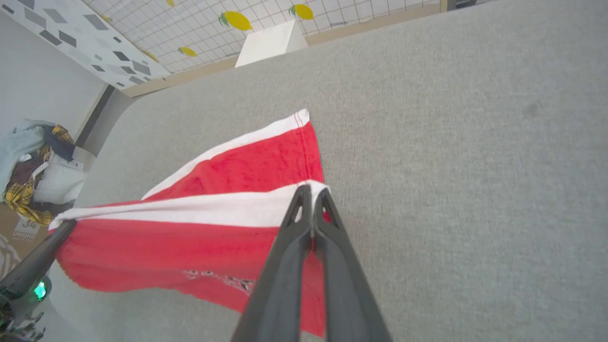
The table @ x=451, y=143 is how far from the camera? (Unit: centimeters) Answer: 20.8
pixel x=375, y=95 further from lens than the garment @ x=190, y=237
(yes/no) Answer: Yes.
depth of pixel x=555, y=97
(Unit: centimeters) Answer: 18.9
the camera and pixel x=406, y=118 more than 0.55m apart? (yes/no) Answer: No.
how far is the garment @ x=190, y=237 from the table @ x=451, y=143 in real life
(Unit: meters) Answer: 0.245
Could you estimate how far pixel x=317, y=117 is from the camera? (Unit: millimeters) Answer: 285
